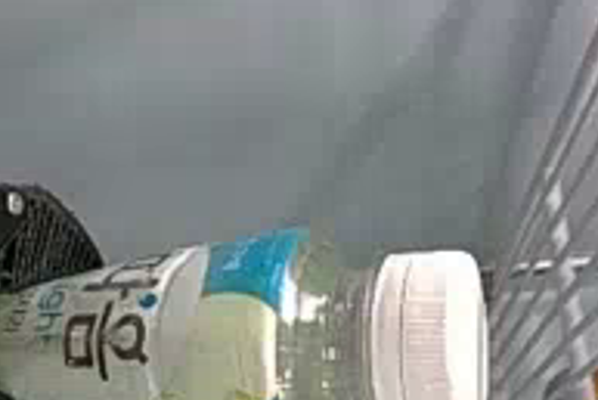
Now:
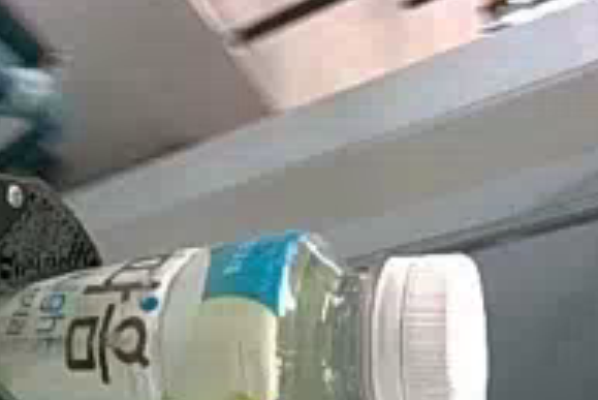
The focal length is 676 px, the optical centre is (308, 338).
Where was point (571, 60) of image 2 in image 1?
out of view
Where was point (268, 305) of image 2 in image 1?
moved
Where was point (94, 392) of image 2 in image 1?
moved
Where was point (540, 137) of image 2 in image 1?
out of view
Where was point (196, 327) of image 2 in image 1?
moved
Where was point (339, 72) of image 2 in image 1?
out of view
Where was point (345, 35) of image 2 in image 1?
out of view
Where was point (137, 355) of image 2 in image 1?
moved
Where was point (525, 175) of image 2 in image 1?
out of view
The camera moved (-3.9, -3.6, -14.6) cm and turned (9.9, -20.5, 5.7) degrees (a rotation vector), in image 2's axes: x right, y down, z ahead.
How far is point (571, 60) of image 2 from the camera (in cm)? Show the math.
Match in image 1: out of view, so can't triangulate
Estimated depth ~ 26.8 cm
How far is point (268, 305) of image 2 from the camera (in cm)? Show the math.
Match in image 1: it moved, so can't triangulate
Estimated depth ~ 12.3 cm
